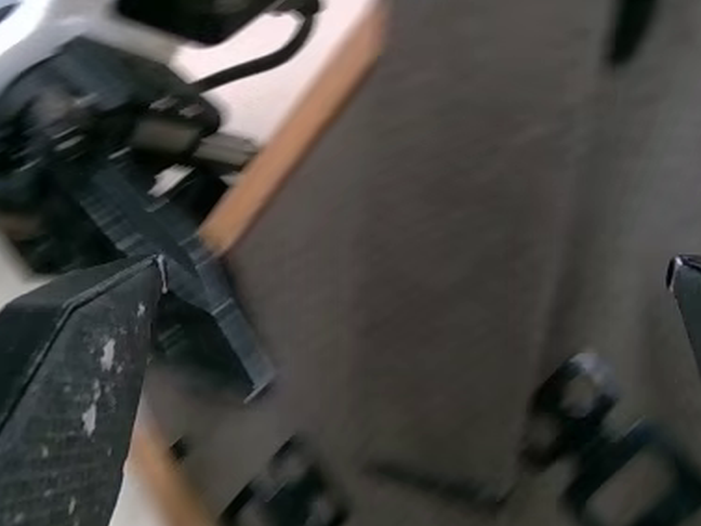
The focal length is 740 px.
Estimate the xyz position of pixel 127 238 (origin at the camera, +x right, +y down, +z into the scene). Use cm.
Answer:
(-5.0, -0.6, 16.6)

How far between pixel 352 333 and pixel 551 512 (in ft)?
0.157

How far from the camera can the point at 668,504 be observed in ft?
0.384

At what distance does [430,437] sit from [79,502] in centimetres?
7.5

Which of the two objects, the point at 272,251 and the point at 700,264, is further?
the point at 272,251

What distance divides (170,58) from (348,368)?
0.362 feet

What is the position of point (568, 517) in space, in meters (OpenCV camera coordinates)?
(0.036, 0.043, 0.125)

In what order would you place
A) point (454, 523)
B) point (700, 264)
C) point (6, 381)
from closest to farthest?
1. point (6, 381)
2. point (700, 264)
3. point (454, 523)

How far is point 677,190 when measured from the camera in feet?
0.387

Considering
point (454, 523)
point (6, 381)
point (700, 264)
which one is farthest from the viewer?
point (454, 523)

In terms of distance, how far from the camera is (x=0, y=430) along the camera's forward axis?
62 millimetres

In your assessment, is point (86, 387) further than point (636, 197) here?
No

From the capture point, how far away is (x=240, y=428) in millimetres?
162

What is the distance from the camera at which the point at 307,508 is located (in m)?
0.153

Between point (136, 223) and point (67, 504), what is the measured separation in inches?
4.00

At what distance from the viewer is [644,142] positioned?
120 mm

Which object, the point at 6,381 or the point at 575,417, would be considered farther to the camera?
the point at 575,417

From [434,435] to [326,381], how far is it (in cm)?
2.5

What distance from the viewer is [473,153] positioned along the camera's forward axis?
132 millimetres

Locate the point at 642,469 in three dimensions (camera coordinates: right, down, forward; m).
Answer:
(0.047, 0.033, 0.119)

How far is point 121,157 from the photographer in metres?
0.182

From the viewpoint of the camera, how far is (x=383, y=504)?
0.143m

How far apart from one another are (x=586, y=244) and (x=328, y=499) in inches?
2.83
